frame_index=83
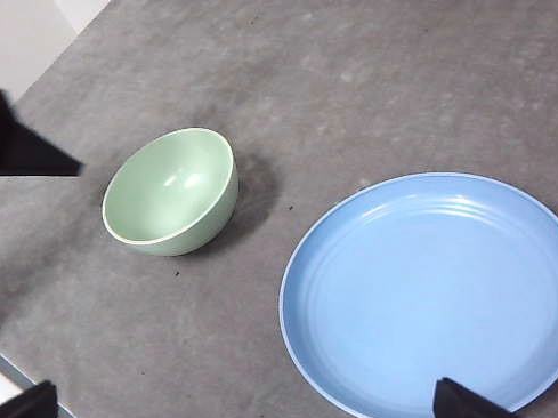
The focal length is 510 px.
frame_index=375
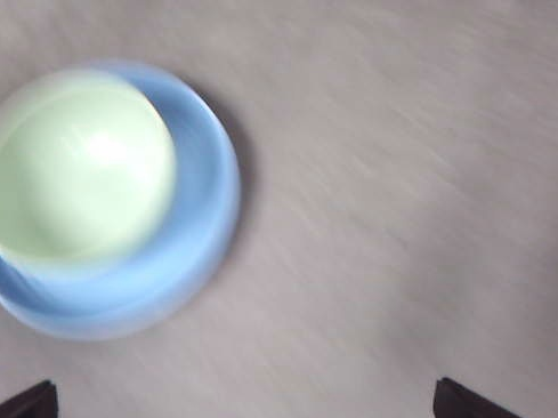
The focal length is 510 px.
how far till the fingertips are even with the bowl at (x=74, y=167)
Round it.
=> About 29 cm.
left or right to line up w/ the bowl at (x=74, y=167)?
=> Left.
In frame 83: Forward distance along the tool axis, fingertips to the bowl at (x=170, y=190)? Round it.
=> About 43 cm.
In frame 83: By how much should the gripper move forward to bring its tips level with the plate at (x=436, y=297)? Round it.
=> About 23 cm.
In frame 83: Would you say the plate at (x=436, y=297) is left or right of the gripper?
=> Right.
